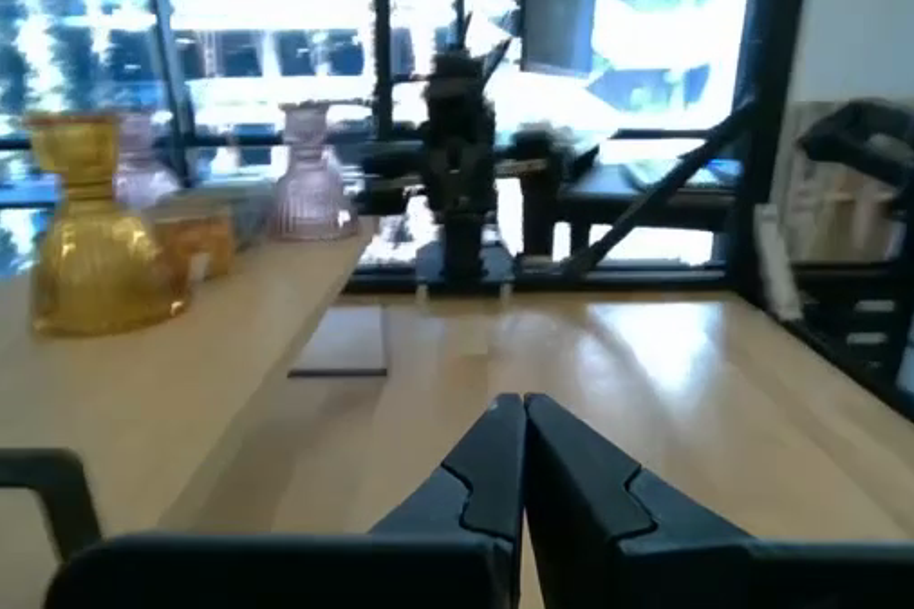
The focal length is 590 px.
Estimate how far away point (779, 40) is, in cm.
64.8
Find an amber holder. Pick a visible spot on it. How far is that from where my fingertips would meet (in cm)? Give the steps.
Where the fingertips would meet: at (518, 420), depth ~ 11.0 cm
Amber holder: at (100, 230), depth ~ 25.7 cm
Ahead = object depth - fingertip depth = 25.7 - 11.0 = 14.7 cm
Right of the fingertips ~ -17.1 cm
Down from the fingertips ~ -5.8 cm
Distance = sqrt(ahead**2 + right**2 + down**2) = sqrt(14.7**2 + (-17.1)**2 + (-5.8)**2) = 23.3 cm
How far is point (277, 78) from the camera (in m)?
3.104
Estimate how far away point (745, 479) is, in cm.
39.1
